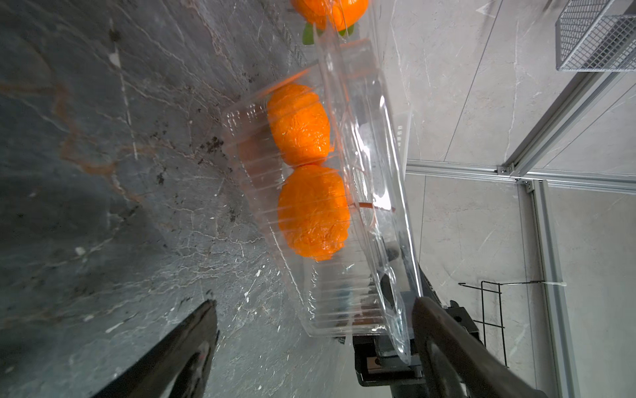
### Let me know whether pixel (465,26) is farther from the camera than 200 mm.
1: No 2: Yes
2

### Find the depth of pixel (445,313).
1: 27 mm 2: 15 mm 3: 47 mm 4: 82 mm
4

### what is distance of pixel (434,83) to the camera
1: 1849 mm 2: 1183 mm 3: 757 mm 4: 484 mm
4

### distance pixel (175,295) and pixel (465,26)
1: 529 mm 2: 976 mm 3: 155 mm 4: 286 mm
1

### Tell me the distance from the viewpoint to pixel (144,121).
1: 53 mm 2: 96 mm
2

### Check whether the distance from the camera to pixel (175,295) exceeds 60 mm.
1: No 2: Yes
2

